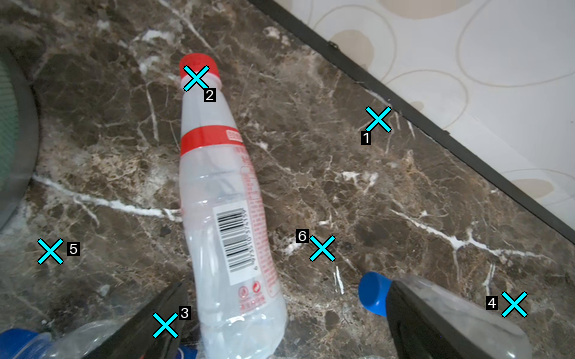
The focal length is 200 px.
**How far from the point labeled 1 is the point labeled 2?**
19.0 centimeters

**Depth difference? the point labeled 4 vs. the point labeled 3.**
18.2 centimeters

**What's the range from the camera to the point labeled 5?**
14.6 centimeters

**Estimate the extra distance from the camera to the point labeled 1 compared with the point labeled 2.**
7.6 centimeters

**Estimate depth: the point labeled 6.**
19.9 centimeters

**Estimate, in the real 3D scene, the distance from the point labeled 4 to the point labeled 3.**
40.3 centimeters

